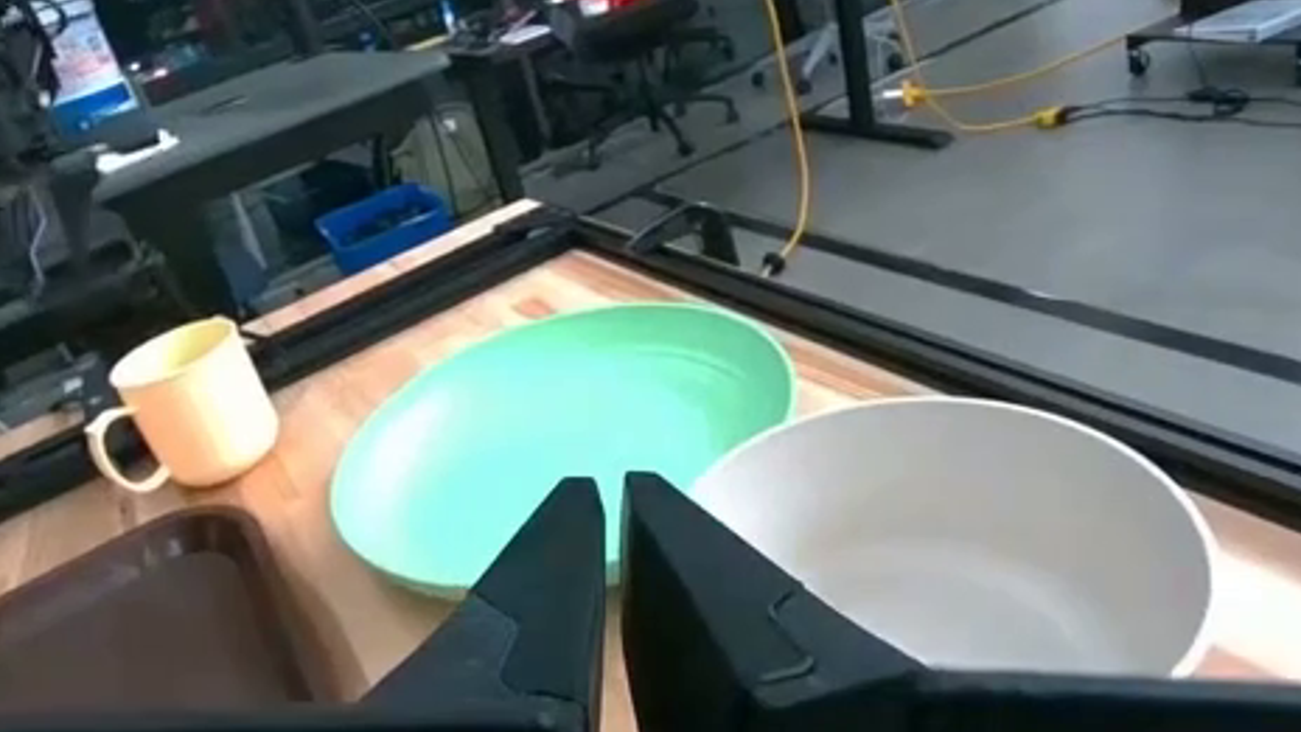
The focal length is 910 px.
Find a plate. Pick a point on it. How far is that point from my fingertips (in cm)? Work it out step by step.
Where the fingertips would meet: at (605, 508), depth ≈ 10.9 cm
Plate: at (601, 394), depth ≈ 54.4 cm
Ahead = object depth − fingertip depth = 54.4 − 10.9 = 43.5 cm
Right of the fingertips ≈ 3.9 cm
Down from the fingertips ≈ 0.6 cm
Distance = √(ahead² + right² + down²) = √(43.5² + 3.9² + 0.6²) = 43.7 cm
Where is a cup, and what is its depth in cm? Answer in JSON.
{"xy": [183, 380], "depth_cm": 56.7}
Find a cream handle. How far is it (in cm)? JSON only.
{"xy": [116, 413], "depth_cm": 56.9}
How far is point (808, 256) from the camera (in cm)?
251.6
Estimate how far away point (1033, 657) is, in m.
0.31
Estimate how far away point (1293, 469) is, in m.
0.34
